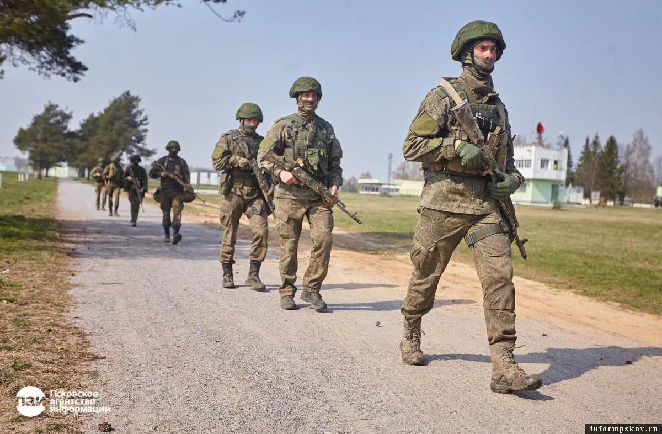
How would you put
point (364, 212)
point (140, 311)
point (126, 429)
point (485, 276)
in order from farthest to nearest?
point (364, 212) > point (140, 311) > point (485, 276) > point (126, 429)

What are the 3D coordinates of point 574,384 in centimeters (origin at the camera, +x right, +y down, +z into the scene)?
(182, 125, 473)

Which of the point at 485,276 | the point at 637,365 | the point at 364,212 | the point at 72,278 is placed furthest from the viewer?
the point at 364,212

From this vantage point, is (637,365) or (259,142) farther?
(259,142)

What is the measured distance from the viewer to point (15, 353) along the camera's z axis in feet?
15.9

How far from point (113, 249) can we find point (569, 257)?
1023 cm

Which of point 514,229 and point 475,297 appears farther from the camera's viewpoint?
point 475,297

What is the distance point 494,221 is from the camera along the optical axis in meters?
4.69

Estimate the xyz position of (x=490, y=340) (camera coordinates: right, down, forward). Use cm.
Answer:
(116, 90, 462)

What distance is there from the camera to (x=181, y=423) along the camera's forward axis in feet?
12.2

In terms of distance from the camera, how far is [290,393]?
169 inches

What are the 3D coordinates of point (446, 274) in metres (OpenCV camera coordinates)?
(2.08, 1.03, 11.38)

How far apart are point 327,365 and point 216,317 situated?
6.63 feet

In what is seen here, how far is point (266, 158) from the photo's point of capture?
7148 millimetres

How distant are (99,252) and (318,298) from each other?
642cm

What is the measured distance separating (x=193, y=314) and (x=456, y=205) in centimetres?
334

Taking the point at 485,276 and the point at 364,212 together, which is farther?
the point at 364,212

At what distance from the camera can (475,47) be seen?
472 cm

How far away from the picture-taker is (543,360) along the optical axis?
5418 mm

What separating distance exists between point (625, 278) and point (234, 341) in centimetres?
864

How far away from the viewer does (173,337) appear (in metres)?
5.77

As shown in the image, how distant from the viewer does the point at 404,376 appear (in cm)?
478

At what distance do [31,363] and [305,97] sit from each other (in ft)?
12.9
